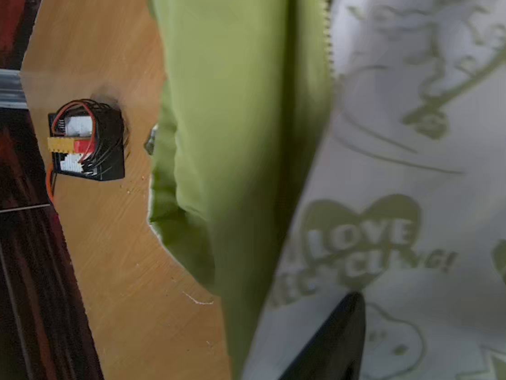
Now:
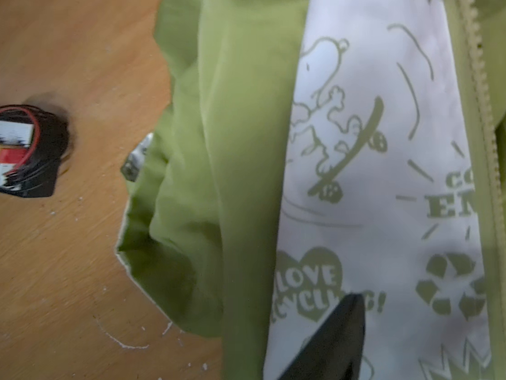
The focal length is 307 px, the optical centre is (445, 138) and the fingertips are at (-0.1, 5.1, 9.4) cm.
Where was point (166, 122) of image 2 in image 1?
[166, 91]
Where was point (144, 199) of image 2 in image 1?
[166, 171]
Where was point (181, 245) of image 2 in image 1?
[202, 212]
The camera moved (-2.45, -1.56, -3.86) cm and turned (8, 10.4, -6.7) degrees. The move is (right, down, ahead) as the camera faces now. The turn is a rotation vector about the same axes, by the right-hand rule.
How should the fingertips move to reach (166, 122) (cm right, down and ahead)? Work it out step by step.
Same point in image 1: (166, 91)
Lens distortion: small
Without the rotation = (166, 91) rotated by (-8, -10.4, 6.7) degrees = (58, 87)
Shift in x = 58 - 166 = -108 px
Pixels from centre = 58 - 445 = -387 px
Depth = (focal length * move right - pixels from centre * move ahead) / shift = (307 * (-2.45) - (-387) * (-3.86)) / (-108) = (-752.15 - 1493.82) / (-108) = -2245.97 / (-108) = 20.8 cm
Right of the camera: about -19.1 cm
Down from the camera: about -1.0 cm
From the fingertips = (right, down, depth) - fingertips = (-19.1, -1.0, 20.8) - (-0.1, 5.1, 9.4) = (-19.0, -6.1, 11.4) cm
Would closing now pinch that exact spot? no
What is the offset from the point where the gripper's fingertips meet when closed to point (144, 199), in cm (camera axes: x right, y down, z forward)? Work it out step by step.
Same point in image 1: (166, 171)
Lens distortion: small
Without the rotation = (166, 171) rotated by (-8, -10.4, 6.7) degrees = (29, 183)
Shift in x = 29 - 144 = -115 px
Pixels from centre = 29 - 445 = -416 px
Depth = (focal length * move right - pixels from centre * move ahead) / shift = (307 * (-2.45) - (-416) * (-3.86)) / (-115) = (-752.15 - 1605.76) / (-115) = -2357.91 / (-115) = 20.5 cm
Right of the camera: about -20.2 cm
Down from the camera: about 3.8 cm
From the fingertips = (right, down, depth) - fingertips = (-20.2, 3.8, 20.5) - (-0.1, 5.1, 9.4) = (-20.1, -1.3, 11.1) cm
Would closing now pinch that exact spot? no
